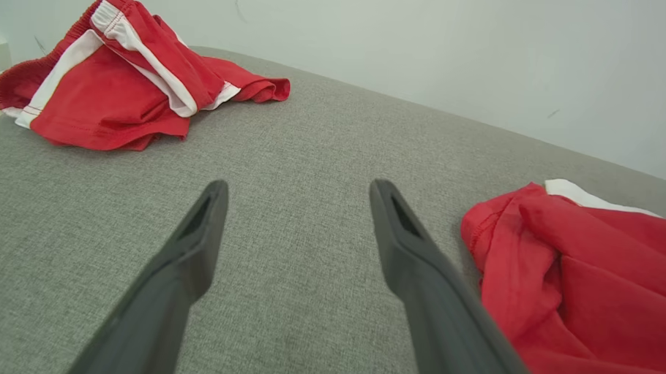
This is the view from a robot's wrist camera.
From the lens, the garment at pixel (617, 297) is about 7.6 inches away.
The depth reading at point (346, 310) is 7.6 inches.
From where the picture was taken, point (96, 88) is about 9.3 inches away.
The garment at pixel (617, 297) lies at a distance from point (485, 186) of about 4.9 inches.
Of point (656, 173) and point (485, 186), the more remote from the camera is point (656, 173).
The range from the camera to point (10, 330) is 5.8 inches.
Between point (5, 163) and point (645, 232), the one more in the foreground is point (5, 163).
